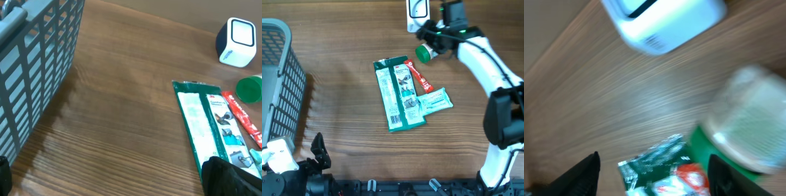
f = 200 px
Operator: Give the vertical distance between the gripper's pointing direction and the basket @ column 2, row 76 in the hand-mounted camera view. (Unit: millimetres) A rough figure will do.
Robot: Seen from the wrist camera, the basket @ column 2, row 76 sits off the gripper axis vertically, at 11 millimetres up.
Operator: The basket @ column 2, row 76 right of the gripper? Answer yes or no.
Robot: No.
Operator: Given the gripper's current pointing direction, how far ahead of the fingertips is the basket @ column 2, row 76 (millimetres)? A rough figure will do.
Robot: The approach-axis offset between the TCP and the basket @ column 2, row 76 is 92 millimetres.
